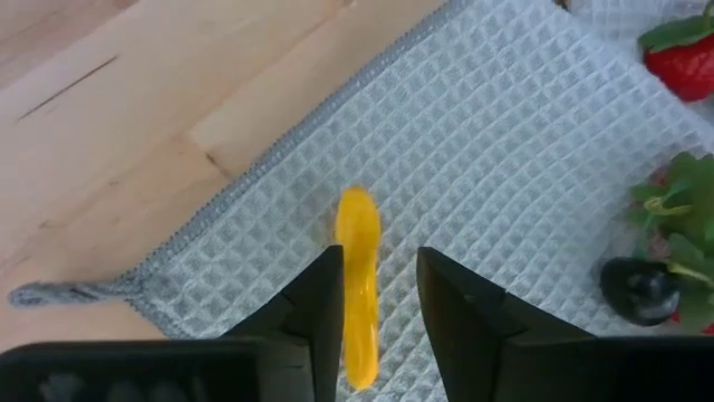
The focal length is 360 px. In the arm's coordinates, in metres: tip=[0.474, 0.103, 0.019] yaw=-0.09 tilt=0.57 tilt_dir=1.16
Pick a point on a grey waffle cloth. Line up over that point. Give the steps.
Grey waffle cloth: at (503, 145)
Where the gripper would land: (382, 262)
Gap right in the image ≈ 0.052 m
Gap up in the image ≈ 0.046 m
Image right, in the arm's axes = (cos(yaw), sin(yaw)) = (cos(-0.09), sin(-0.09)) = (0.996, -0.090)
Image up, in the arm's axes = (-sin(yaw), cos(yaw)) = (0.090, 0.996)
Move = gap right × image right + gap up × image up = 0.052 × (0.996, -0.090) + 0.046 × (0.090, 0.996) = (0.056, 0.041) m
Goal = tip + move = (0.474, 0.103) + (0.056, 0.041) = (0.530, 0.144) m
Length of the move = √(0.056² + 0.041²) = 0.069 m
Already lined up (within 0.02 m)? 0.069 ≥ 0.02, so no
